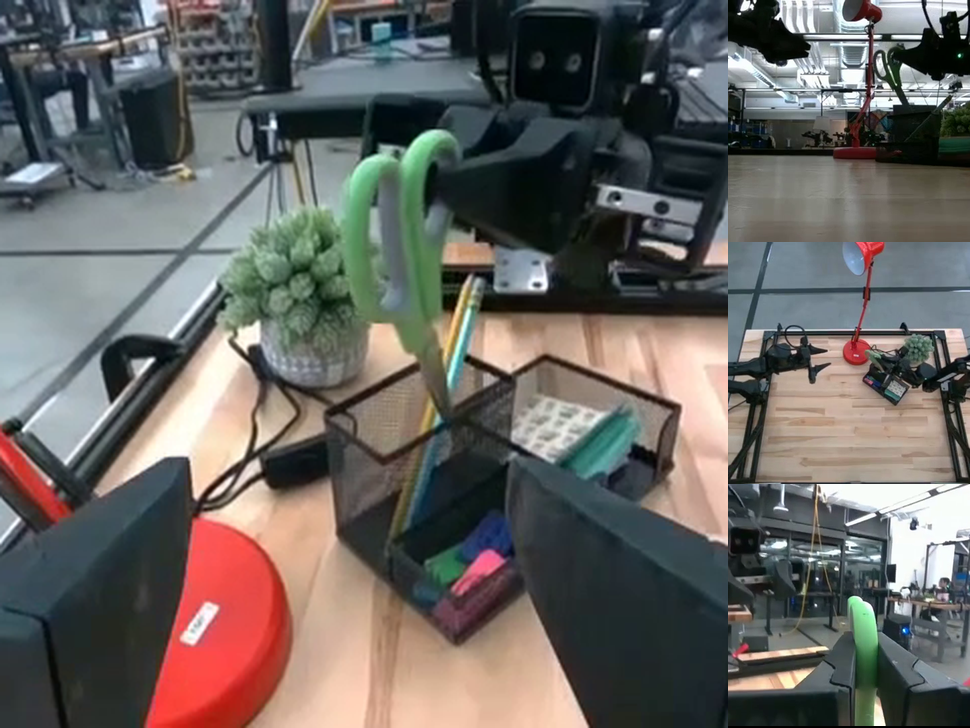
In which lateral direction, left or right, does the green-handled scissors at column 393, row 229 sit relative to the gripper?
Right.

Looking at this wrist-camera photo, should the end effector go up or down to be pointed right at the green-handled scissors at column 393, row 229?
Up.

Is the green-handled scissors at column 393, row 229 still farther away than 200 millimetres along the line the tool tip is pointing? Reply YES or NO.
NO.

